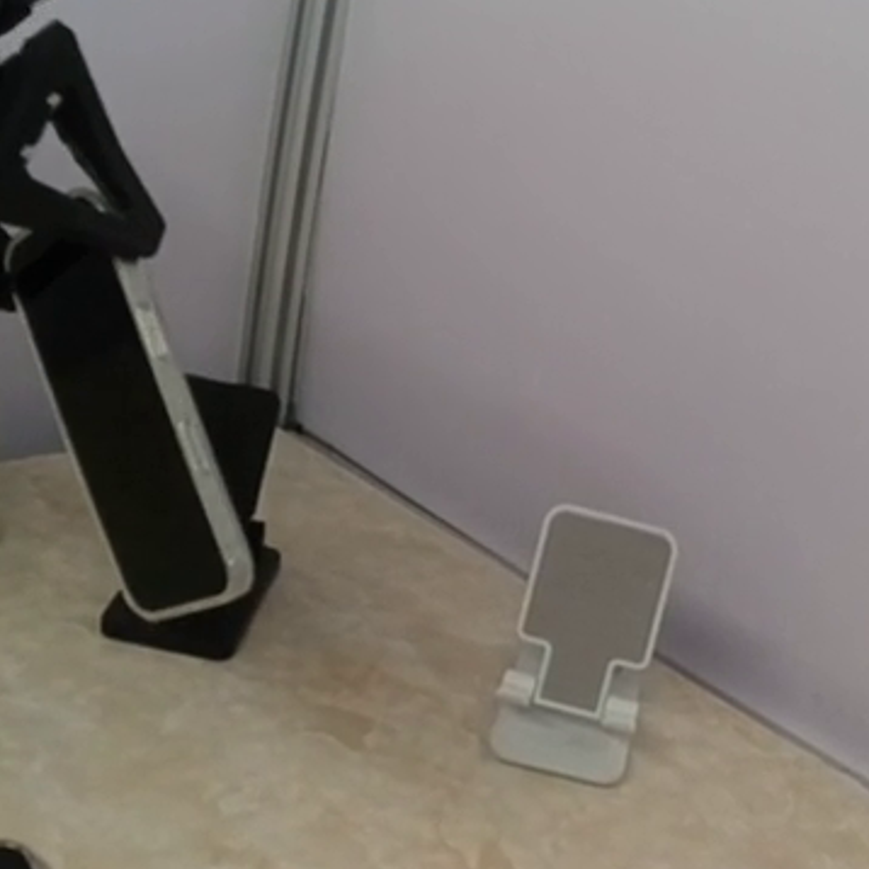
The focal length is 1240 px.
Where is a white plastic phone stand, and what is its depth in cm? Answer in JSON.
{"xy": [600, 581], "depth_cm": 58.5}
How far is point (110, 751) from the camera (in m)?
0.518
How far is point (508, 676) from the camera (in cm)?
58.7
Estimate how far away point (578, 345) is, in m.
0.744
